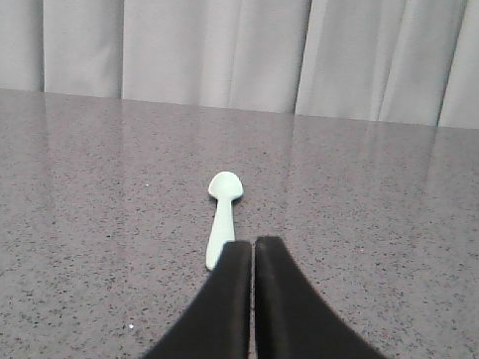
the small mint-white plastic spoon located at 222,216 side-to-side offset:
left 1.8 cm
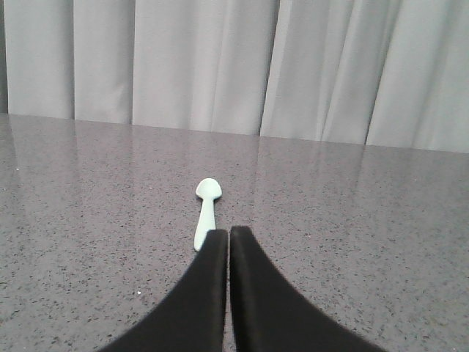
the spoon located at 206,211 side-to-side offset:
left 1.8 cm
